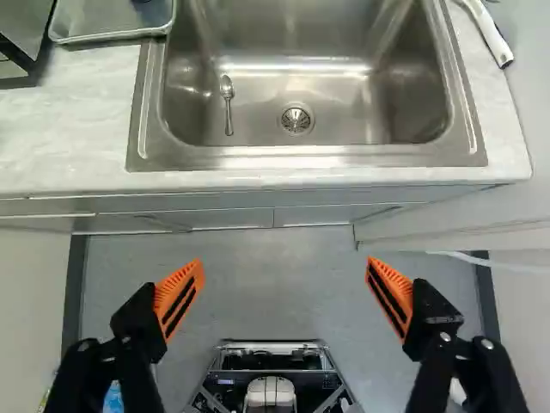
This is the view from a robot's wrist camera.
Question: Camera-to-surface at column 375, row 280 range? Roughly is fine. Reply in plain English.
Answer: Close to 0.16 meters.

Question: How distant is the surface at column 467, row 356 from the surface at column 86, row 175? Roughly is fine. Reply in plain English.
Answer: About 0.50 meters apart.

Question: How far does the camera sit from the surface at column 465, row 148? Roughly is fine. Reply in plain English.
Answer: Maybe 0.37 meters.

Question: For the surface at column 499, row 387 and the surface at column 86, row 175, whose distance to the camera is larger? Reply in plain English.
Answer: The surface at column 86, row 175, I'd say.

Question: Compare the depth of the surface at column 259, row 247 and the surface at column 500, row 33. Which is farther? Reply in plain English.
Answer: The surface at column 259, row 247 is further.

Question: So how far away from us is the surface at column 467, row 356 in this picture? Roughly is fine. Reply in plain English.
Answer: I'd say 0.10 meters.

